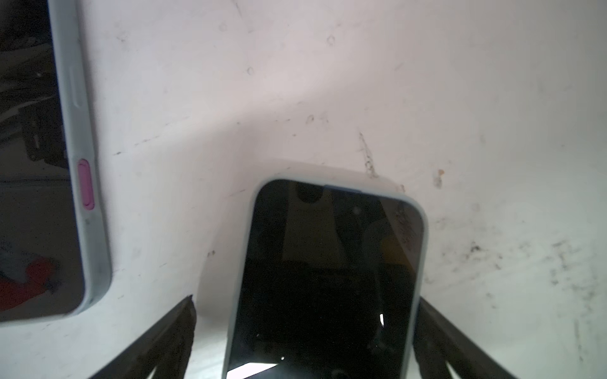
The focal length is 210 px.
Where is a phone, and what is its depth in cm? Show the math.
Position in the image: (323, 320)
Edge pixels: (240, 275), (418, 302)
Size in pixels = √((418 − 240)² + (302 − 275)²) = 180 px
Physical size ≈ 7.7 cm
Distance = focal length × physical size / size in pixels = 210 × 7.7 / 180 = 9.0 cm
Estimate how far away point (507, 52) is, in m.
0.096
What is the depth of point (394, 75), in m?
0.097
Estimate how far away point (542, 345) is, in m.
0.096
